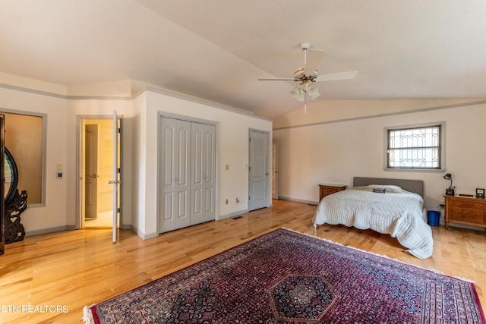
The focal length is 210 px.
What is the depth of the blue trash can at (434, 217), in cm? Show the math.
Edge pixels: (433, 210), (433, 226)
Physical size ≈ 33.6 cm
Apparent size = 226 - 210 = 16 px
Distance = focal length · physical size / apparent size = 210 · 33.6 / 16 = 441.0 cm
